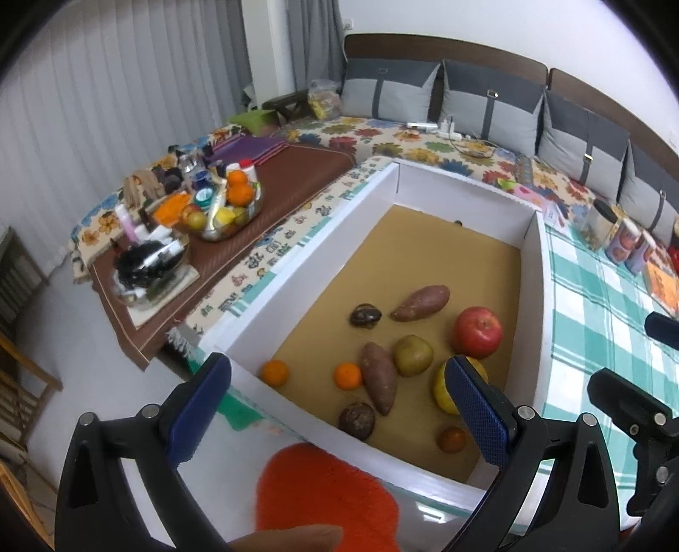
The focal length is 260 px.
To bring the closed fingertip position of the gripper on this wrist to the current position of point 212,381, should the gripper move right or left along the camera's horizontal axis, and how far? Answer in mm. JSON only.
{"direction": "left", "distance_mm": 47}

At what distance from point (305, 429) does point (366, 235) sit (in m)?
0.36

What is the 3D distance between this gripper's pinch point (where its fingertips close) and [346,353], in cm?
20.5

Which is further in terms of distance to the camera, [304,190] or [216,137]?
[216,137]

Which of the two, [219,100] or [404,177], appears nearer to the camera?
[404,177]

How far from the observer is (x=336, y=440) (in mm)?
173

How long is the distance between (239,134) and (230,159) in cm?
29.9

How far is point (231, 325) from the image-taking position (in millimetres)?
253

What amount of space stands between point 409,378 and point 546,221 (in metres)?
0.53

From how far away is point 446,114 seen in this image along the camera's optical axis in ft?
3.59

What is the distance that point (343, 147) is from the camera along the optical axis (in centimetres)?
105.8

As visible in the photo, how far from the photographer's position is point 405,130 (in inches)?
44.03

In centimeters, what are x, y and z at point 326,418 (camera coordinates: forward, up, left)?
(27.3, -15.8, 1.1)

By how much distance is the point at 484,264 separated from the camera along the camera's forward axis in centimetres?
41.2

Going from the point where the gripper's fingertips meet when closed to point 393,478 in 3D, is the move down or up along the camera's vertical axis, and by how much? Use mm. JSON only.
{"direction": "down", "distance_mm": 111}

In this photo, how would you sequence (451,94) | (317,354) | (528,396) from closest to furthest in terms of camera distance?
(528,396), (317,354), (451,94)

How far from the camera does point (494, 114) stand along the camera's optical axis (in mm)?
927

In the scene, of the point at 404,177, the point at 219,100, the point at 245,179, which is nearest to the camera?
the point at 404,177

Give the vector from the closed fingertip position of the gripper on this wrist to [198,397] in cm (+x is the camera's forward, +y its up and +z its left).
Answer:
(-5.5, -0.5, 4.7)

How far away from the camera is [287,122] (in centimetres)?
132.7

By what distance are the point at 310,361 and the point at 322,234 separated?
165 millimetres

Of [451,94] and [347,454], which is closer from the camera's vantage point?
[347,454]

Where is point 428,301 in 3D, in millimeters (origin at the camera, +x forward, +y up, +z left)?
(335, -27, -123)

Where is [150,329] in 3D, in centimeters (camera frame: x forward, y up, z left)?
(46.4, -10.7, 40.8)

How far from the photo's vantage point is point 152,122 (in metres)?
1.73

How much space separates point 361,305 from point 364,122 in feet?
4.08

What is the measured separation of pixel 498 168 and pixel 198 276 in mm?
1115
